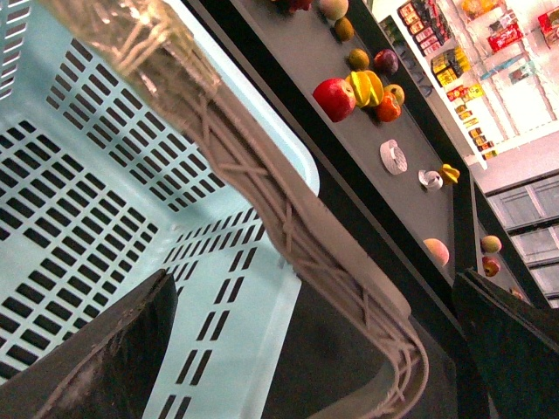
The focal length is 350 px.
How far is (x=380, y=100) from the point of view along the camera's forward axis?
1.012 m

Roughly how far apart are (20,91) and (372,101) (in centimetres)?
86.6

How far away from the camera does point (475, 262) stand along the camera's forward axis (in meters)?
1.110

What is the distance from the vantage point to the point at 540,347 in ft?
0.241

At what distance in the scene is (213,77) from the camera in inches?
3.17

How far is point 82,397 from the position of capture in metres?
0.061

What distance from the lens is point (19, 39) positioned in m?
0.280

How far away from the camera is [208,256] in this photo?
12.89 inches

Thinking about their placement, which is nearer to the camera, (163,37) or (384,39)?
(163,37)

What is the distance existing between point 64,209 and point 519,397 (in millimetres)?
375

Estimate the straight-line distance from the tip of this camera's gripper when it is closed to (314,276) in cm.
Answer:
0.4

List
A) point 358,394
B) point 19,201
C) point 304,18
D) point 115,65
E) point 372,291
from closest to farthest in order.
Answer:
point 115,65
point 372,291
point 358,394
point 19,201
point 304,18

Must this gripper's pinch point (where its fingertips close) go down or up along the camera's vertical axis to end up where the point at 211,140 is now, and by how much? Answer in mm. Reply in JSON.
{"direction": "up", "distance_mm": 39}

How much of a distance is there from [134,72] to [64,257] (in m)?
0.312

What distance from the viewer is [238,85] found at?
0.929ft

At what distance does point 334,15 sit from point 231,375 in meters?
1.088

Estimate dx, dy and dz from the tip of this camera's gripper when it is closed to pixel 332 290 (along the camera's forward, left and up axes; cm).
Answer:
(0.6, -0.8, -0.2)

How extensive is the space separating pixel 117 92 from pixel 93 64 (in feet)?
0.099

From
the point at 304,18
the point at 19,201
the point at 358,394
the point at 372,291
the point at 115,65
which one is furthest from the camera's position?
the point at 304,18

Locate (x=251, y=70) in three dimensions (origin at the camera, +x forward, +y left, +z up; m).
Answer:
(0.547, 0.043, 0.227)

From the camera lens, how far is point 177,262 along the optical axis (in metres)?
0.357

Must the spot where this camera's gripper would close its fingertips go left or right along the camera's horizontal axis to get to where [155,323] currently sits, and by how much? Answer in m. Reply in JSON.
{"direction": "left", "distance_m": 0.041}

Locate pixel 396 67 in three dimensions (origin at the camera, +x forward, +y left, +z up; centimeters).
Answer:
(118.3, -39.9, 50.2)

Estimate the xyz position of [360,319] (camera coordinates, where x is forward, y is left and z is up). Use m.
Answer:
(0.113, -0.026, -0.034)

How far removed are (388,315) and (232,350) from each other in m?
0.133

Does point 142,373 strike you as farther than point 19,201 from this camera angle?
No

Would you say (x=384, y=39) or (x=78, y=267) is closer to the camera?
(x=78, y=267)
